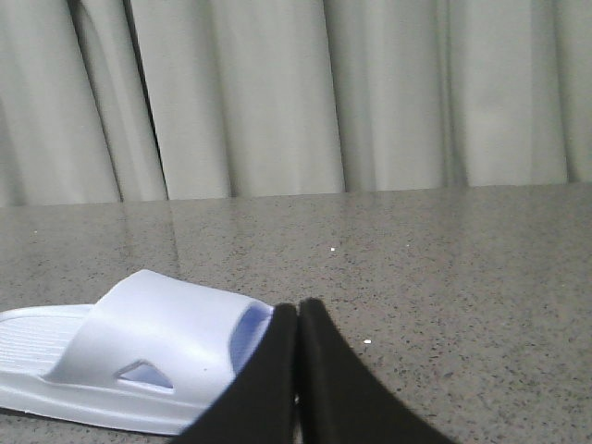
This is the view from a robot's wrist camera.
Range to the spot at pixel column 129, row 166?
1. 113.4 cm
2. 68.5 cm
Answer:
2.
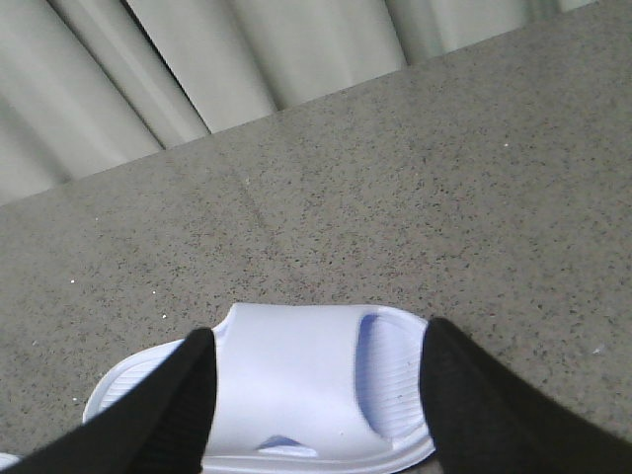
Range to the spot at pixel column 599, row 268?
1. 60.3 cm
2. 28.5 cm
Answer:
2.
